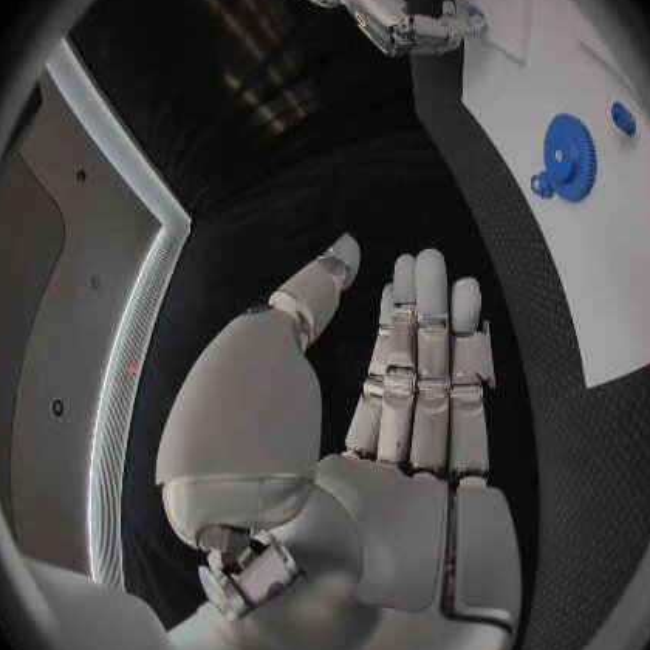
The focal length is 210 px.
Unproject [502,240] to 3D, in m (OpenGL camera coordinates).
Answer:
(0.249, 0.100, -0.228)

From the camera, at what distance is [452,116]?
25.4 centimetres

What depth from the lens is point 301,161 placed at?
3.827 ft

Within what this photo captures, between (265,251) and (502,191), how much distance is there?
955 mm

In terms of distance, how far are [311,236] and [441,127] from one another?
675 mm

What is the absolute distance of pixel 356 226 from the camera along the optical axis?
2.781ft

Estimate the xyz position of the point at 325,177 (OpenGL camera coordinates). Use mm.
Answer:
(-2, 630, -1035)

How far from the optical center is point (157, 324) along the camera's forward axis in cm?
116.5

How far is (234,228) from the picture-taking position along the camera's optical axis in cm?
115.6

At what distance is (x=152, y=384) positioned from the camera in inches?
39.38

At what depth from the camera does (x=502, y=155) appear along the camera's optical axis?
6.81 inches

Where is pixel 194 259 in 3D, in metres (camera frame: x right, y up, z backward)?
(-0.851, 0.348, -1.220)

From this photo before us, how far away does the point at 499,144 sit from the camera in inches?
6.75

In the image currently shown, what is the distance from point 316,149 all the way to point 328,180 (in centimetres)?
29.9

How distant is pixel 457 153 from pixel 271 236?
0.89m

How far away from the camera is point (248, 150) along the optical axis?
110.5cm

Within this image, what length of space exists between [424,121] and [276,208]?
87.5cm

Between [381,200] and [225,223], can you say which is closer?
[381,200]

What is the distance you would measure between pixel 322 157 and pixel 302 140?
0.515ft

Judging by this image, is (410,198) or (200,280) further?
(200,280)

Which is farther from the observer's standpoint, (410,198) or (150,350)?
(150,350)
